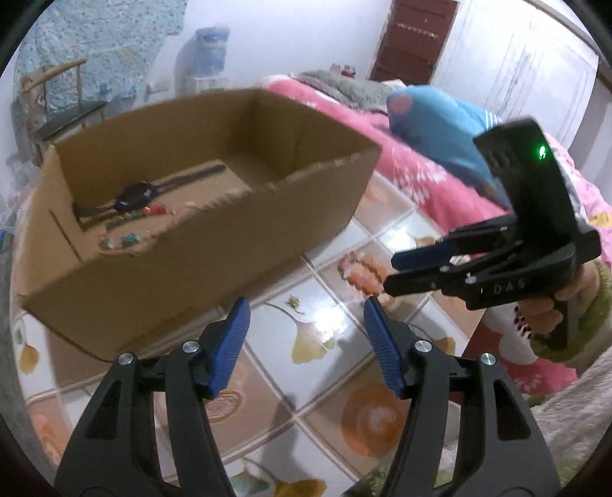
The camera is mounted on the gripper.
Q: how about point x=137, y=96, is it farther than 78cm from the camera
A: yes
Q: What is the depth value of point x=181, y=317?
A: roughly 15.4cm
Q: Locate the dark watch and estimate the distance from the camera (cm).
A: x=134, y=195, 21.8cm
